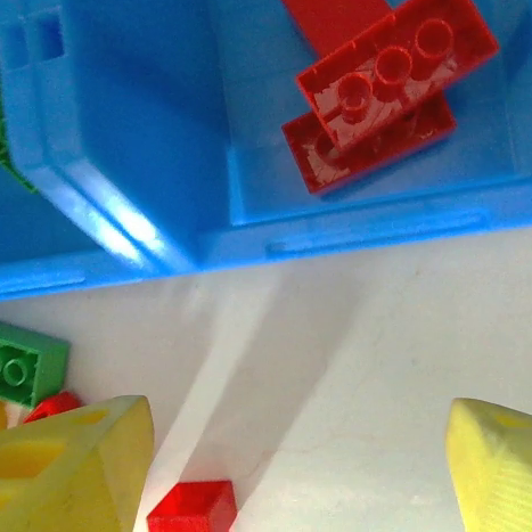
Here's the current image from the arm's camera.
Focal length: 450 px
Operator: Tell me whether the long red lego at (325, 168) is left or right of the green brick at (6, 361) in the image.
Robot: Right.
Operator: Determine whether the long red lego at (325, 168) is down or up from the green brick at (6, 361) in the image.
Robot: Up.
